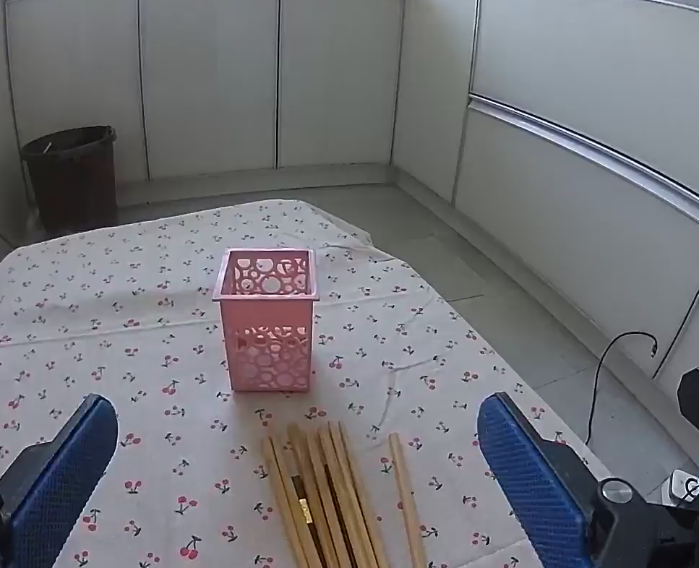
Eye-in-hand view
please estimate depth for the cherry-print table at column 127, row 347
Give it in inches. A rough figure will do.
The cherry-print table at column 127, row 347 sits about 16 inches away.
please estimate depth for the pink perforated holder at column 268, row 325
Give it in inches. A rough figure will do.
The pink perforated holder at column 268, row 325 sits about 13 inches away.
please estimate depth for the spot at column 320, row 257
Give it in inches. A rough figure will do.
The spot at column 320, row 257 sits about 22 inches away.
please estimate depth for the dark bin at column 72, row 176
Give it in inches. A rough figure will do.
The dark bin at column 72, row 176 sits about 35 inches away.
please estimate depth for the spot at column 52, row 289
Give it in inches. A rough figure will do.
The spot at column 52, row 289 sits about 18 inches away.
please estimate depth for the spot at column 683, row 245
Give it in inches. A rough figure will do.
The spot at column 683, row 245 sits about 23 inches away.
